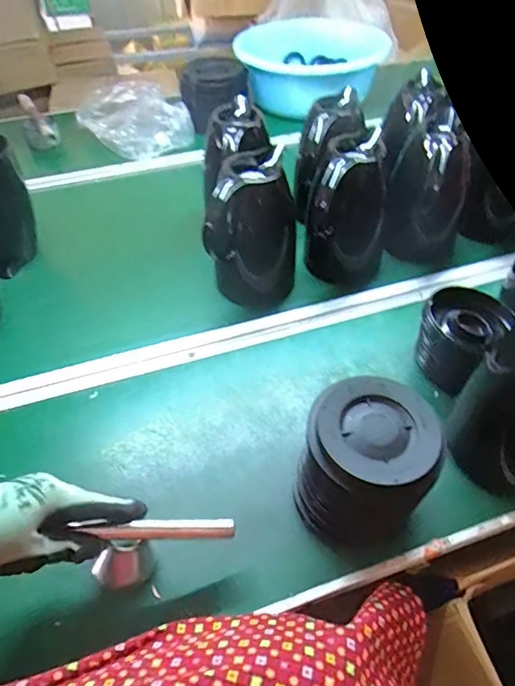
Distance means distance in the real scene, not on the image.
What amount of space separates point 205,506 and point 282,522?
0.280ft

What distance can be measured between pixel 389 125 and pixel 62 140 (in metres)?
0.72

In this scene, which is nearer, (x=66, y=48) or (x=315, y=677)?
(x=315, y=677)

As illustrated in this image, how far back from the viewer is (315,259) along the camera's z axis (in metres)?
0.75

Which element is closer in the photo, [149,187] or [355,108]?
[355,108]

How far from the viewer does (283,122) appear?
1179 millimetres

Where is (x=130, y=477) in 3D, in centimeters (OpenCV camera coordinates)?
(-14.7, 15.6, 55.8)

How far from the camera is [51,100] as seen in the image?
5.595 feet

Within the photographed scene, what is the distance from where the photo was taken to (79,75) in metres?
1.70

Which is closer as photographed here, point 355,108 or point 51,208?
point 355,108

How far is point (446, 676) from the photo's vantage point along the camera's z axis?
487mm

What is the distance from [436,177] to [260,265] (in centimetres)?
30.0

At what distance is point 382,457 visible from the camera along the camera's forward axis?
0.42 metres

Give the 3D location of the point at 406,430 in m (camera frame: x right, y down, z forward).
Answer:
(0.136, 0.080, 0.436)

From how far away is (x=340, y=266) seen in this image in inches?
29.93

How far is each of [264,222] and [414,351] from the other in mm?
299

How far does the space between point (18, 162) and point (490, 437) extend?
111.3 cm

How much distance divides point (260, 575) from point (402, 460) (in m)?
0.19

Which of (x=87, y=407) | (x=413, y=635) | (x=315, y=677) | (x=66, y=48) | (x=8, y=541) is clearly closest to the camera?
(x=315, y=677)

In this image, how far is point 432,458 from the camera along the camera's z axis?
0.41m

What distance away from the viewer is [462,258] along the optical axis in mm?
850

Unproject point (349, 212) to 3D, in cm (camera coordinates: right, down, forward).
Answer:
(14.0, -19.8, 72.8)

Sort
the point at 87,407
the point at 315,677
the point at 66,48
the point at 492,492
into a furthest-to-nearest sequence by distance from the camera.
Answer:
the point at 66,48, the point at 87,407, the point at 492,492, the point at 315,677
